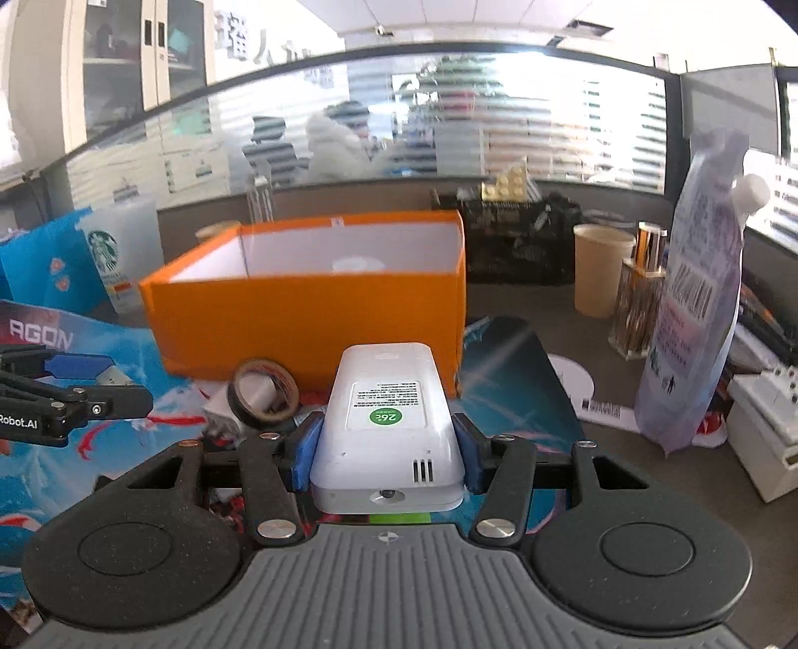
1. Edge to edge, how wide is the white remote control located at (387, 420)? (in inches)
About 1.7 in across.
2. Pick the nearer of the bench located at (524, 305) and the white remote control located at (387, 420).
The white remote control is in front.
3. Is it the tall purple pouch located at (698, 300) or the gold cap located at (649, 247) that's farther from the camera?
The more distant is the gold cap.
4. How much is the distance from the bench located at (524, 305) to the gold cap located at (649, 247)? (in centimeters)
Straight line: 17.9 cm.
